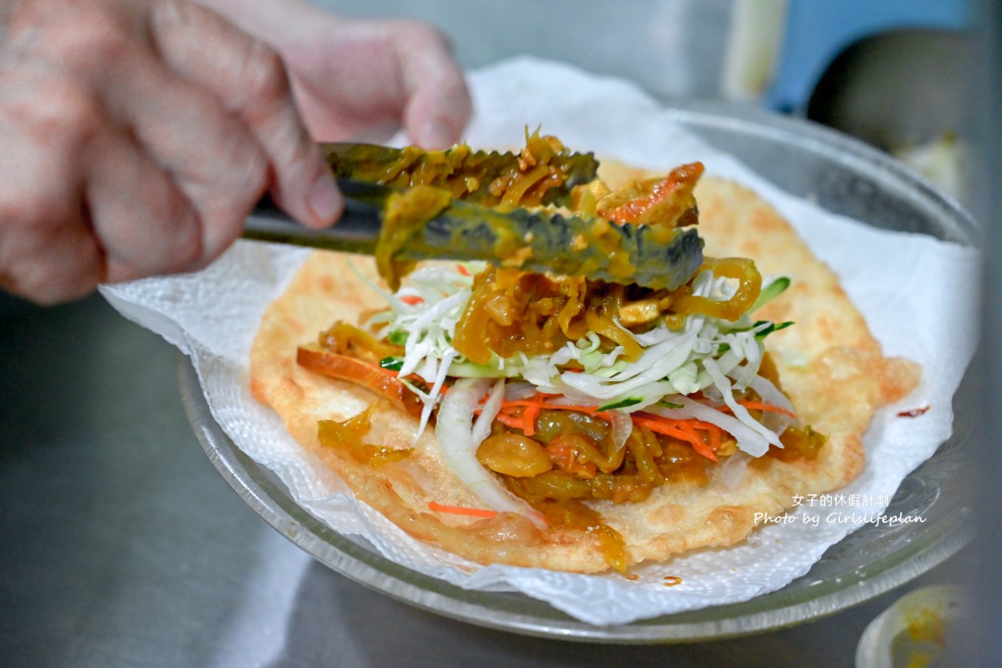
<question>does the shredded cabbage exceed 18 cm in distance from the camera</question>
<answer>yep</answer>
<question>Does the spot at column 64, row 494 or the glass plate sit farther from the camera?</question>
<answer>the spot at column 64, row 494</answer>
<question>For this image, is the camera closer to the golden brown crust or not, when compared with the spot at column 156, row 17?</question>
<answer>nope</answer>
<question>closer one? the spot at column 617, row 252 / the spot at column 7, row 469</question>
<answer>the spot at column 617, row 252</answer>
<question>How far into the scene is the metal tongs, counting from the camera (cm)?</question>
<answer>approx. 27 cm</answer>
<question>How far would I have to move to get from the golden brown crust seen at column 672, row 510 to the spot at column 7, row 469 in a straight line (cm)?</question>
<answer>approx. 20 cm</answer>
